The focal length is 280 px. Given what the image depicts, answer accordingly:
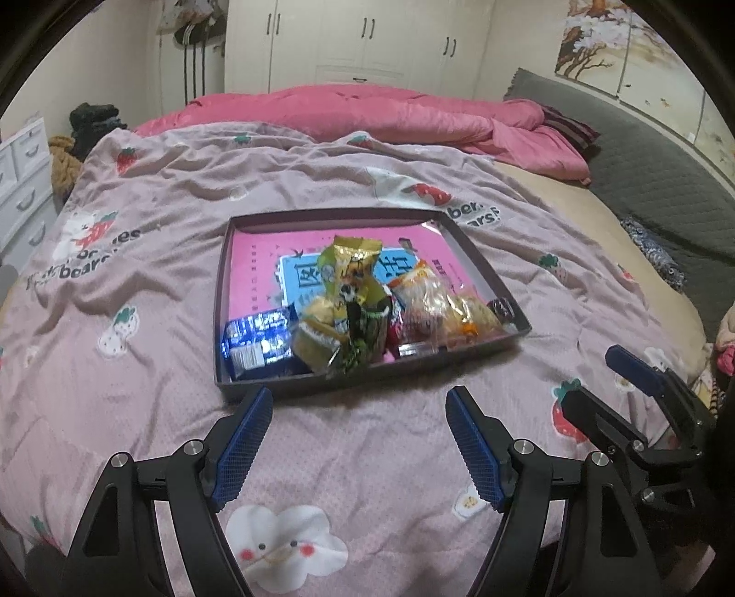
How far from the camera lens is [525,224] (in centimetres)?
44.4

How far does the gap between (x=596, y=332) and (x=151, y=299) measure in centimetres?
57.6

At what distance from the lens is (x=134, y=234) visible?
0.28 meters

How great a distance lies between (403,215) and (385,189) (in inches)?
3.74

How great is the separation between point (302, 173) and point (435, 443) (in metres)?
0.45

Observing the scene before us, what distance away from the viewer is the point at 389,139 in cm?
67.4

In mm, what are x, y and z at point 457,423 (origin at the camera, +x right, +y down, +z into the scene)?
(38, 43, 102)

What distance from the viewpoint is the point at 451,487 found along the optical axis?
0.593 feet

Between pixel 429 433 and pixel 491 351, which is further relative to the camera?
pixel 491 351

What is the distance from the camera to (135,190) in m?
0.35

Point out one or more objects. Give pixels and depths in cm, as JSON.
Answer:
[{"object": "snack packets", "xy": [349, 317], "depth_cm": 18.4}, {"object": "shallow dark tray", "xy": [483, 271], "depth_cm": 33.3}]

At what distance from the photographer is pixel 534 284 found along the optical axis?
0.37 metres

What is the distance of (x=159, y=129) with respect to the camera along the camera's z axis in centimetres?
52.1

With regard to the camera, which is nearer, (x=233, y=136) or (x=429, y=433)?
(x=429, y=433)

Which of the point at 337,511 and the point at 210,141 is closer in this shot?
the point at 337,511

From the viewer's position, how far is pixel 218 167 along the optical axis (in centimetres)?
39.5

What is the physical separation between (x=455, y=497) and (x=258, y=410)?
0.17 m

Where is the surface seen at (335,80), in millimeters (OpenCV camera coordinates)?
(-230, -2061, 1860)
